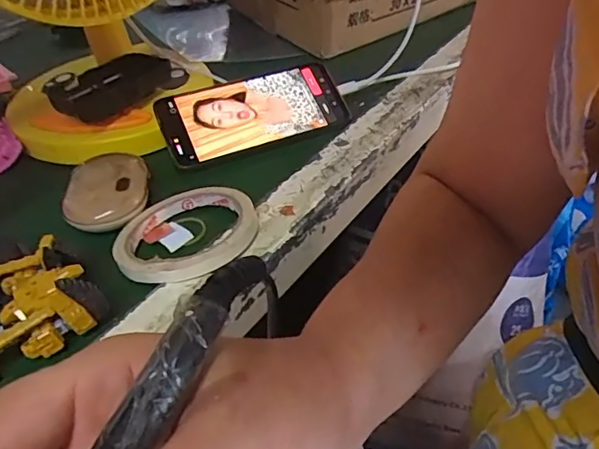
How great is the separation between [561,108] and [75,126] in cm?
39.9

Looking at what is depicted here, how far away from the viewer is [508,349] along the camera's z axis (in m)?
0.413

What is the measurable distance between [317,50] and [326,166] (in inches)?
9.44

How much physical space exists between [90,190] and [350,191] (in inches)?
7.99

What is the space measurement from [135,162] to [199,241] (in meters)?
0.104

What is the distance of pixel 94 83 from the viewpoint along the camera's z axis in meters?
0.484

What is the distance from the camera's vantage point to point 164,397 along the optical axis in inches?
5.46

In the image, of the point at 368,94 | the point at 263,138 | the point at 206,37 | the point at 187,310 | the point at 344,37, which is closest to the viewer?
the point at 187,310

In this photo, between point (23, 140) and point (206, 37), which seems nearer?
point (23, 140)

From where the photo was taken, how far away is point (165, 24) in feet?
2.488

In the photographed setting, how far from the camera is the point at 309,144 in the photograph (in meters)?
0.471

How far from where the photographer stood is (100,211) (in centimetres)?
39.0

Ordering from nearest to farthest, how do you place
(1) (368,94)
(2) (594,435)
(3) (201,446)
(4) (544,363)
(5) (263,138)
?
(3) (201,446), (2) (594,435), (4) (544,363), (5) (263,138), (1) (368,94)

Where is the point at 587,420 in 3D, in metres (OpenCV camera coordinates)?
(0.189, 0.129, 0.325)

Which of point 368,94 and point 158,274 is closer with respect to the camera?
point 158,274

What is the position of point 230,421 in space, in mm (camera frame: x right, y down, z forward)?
(-18, 51, 135)

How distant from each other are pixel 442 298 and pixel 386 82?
12.65 inches

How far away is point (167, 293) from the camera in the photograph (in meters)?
0.334

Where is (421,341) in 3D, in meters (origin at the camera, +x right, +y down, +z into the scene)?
(0.057, 0.054, 0.234)

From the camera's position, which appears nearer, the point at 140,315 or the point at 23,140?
the point at 140,315

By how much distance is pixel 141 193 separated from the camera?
40.7cm

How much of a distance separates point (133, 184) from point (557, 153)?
314 mm

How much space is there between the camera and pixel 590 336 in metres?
0.330
